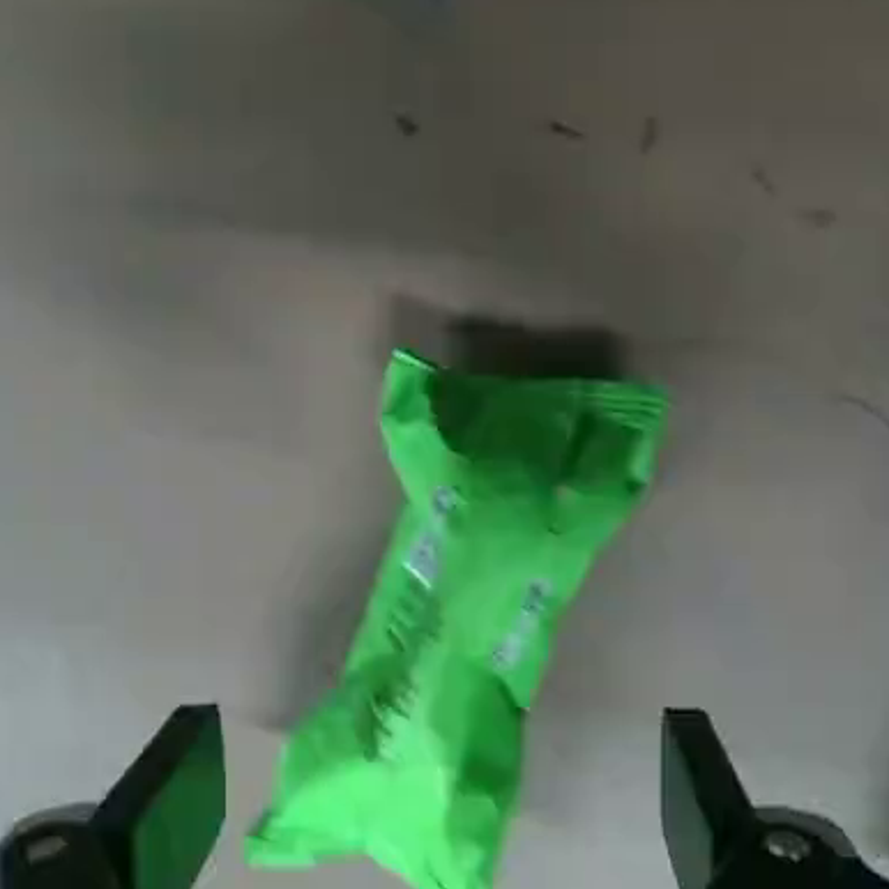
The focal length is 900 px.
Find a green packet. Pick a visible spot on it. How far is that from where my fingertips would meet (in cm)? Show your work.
Where the fingertips would meet: pixel (447, 728), depth ≈ 15.6 cm
Green packet: pixel (521, 470), depth ≈ 17.5 cm
Ahead = object depth - fingertip depth = 17.5 - 15.6 = 1.9 cm
Right of the fingertips ≈ 1.4 cm
Down from the fingertips ≈ -4.4 cm
Total distance = √(ahead² + right² + down²) = √(1.9² + 1.4² + (-4.4)²) = 5.0 cm
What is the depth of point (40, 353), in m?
0.220
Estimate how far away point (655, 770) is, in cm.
21.3
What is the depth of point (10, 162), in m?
0.218
